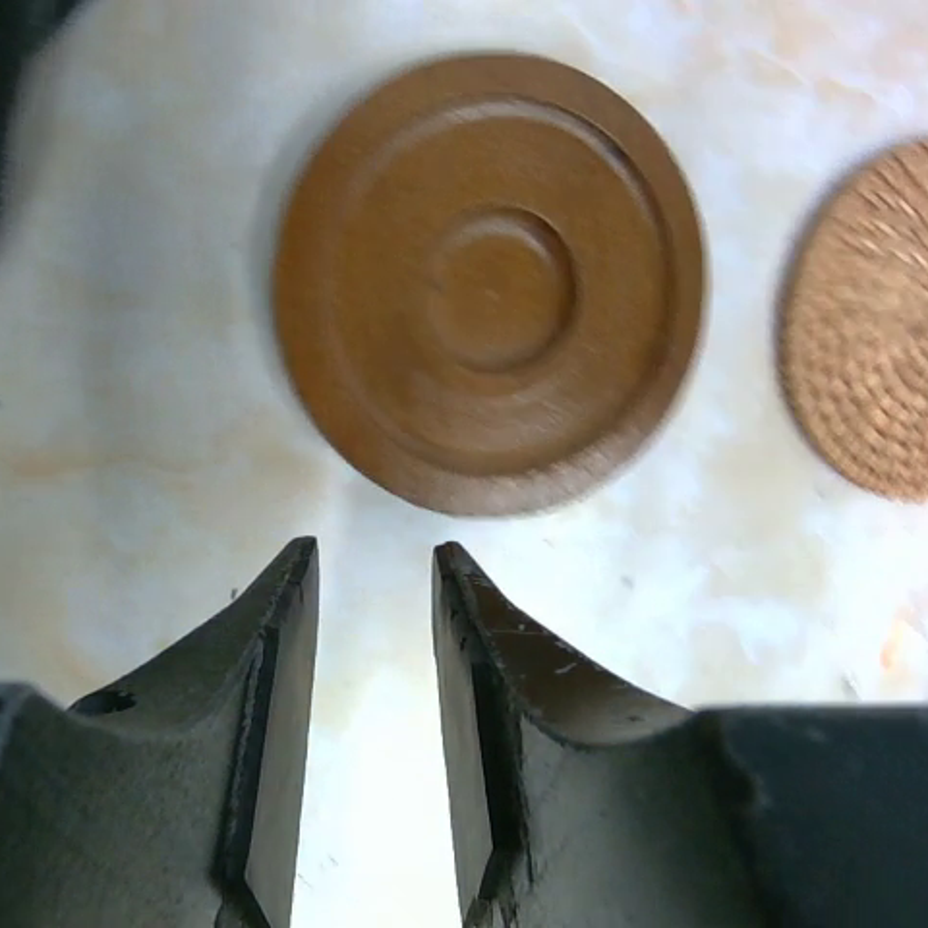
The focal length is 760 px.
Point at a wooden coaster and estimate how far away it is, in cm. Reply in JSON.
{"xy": [878, 362], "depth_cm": 20.7}
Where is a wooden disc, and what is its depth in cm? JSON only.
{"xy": [488, 261], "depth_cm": 18.4}
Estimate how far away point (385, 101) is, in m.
0.171
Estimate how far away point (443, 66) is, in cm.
17.2
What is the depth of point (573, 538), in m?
0.204
